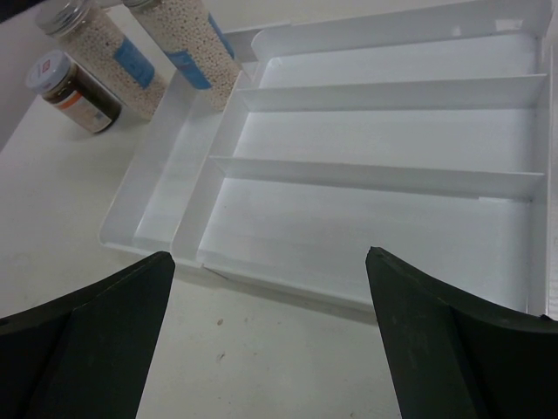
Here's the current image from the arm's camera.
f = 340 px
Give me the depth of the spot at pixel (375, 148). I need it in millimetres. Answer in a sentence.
The estimated depth of the spot at pixel (375, 148) from the camera is 298 mm.
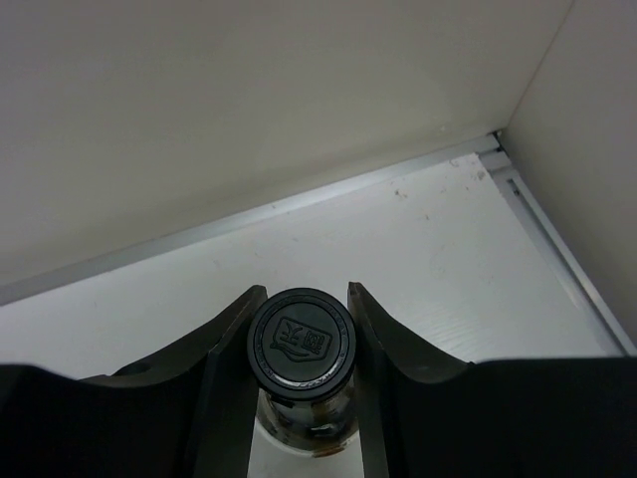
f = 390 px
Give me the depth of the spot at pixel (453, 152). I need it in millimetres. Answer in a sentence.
The estimated depth of the spot at pixel (453, 152) from the camera is 481 mm.
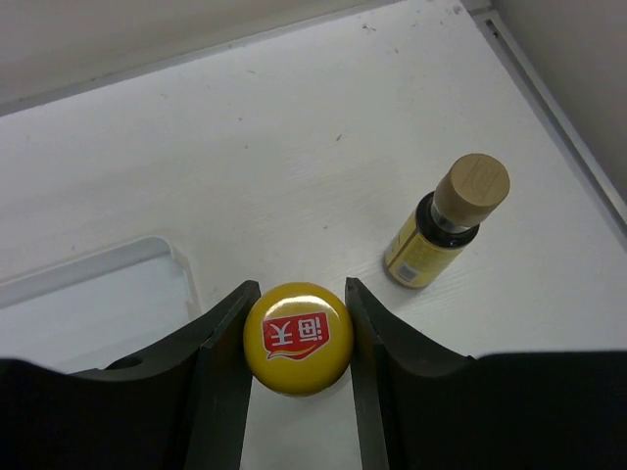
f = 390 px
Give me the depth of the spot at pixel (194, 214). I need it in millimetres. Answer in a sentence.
The estimated depth of the spot at pixel (194, 214) from the camera is 337 mm.
